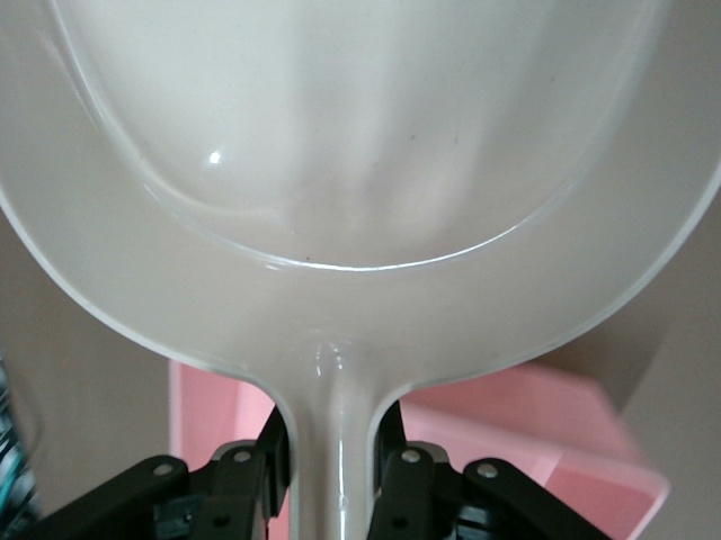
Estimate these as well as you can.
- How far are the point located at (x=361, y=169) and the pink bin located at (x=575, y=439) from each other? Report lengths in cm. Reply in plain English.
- The straight-line distance between the point located at (x=361, y=169) and the pink bin located at (x=575, y=439) is 21.7 cm.
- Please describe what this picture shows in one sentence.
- A black gripper holds the handle of a large, rounded, shiny off-white object, with a pink plastic container on a plain grey-brown surface behind it.
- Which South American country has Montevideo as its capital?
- Uruguay
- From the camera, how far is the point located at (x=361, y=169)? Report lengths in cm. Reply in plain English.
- Along the camera's viewing axis, the point located at (x=361, y=169) is 16.4 cm out.
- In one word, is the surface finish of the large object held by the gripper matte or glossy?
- Glossy
